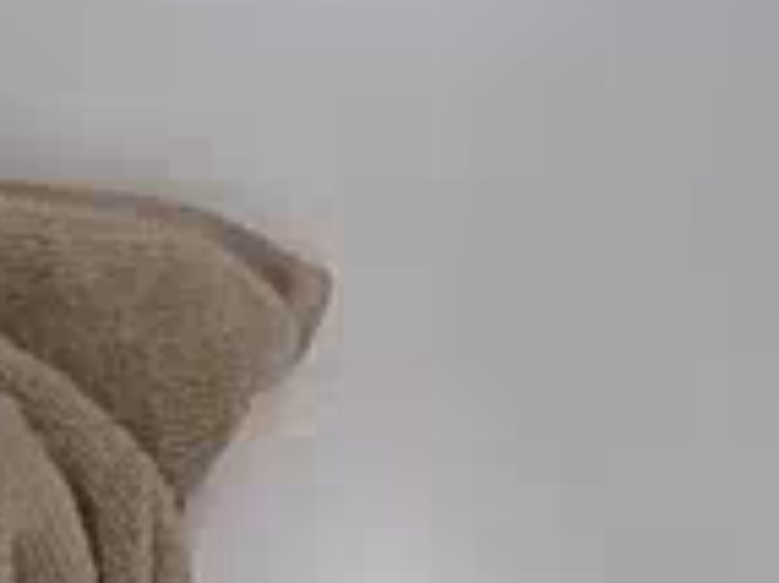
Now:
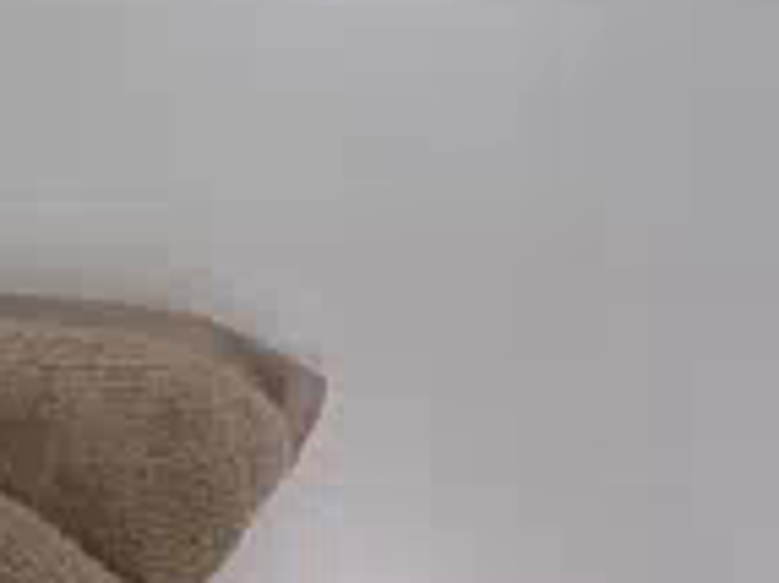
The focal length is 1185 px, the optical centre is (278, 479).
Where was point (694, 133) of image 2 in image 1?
[693, 50]
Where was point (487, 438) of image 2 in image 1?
[486, 359]
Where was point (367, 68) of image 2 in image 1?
out of view
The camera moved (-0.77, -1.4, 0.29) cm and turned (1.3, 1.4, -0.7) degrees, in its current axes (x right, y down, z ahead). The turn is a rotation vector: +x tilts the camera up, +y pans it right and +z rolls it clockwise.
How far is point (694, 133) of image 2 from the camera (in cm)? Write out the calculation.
Match in image 1: (693, 50)
Lens distortion: small
Without the rotation = (693, 50) rotated by (-1.3, -1.4, 0.7) degrees = (663, 88)
Parallax in y = 88 - 133 = -45 px
Pixels from centre = 88 - 479 = -391 px
Depth = (focal length * move down - pixels from centre * move ahead) / parallax = (1185 * (-1.4) - (-391) * 0.29) / (-45) = (-1659 - (-113.39)) / (-45) = -1545.61 / (-45) = 34.3 cm
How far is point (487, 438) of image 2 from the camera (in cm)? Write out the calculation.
Match in image 1: (486, 359)
Lens distortion: small
Without the rotation = (486, 359) rotated by (-1.3, -1.4, 0.7) degrees = (457, 389)
Parallax in y = 389 - 438 = -49 px
Pixels from centre = 389 - 479 = -90 px
Depth = (focal length * move down - pixels from centre * move ahead) / parallax = (1185 * (-1.4) - (-90) * 0.29) / (-49) = (-1659 - (-26.1)) / (-49) = -1632.9 / (-49) = 33.3 cm
